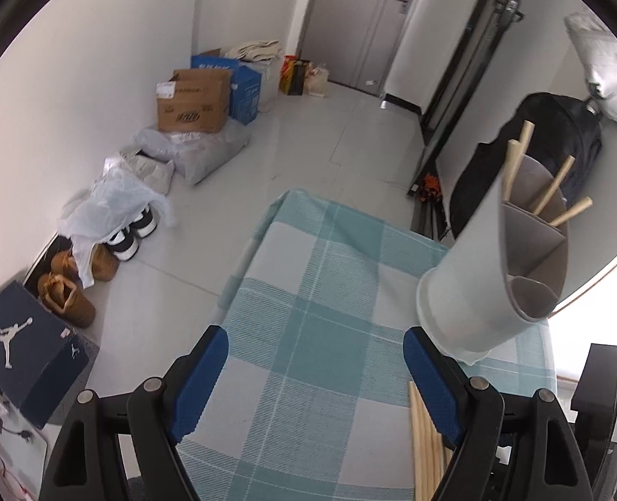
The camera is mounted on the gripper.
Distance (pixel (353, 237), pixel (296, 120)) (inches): 50.5
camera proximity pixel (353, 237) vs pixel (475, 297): pixel (475, 297)
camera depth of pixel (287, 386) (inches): 7.0
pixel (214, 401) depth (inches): 6.2
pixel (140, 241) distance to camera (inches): 27.0
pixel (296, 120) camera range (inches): 53.0
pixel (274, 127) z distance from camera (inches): 48.8
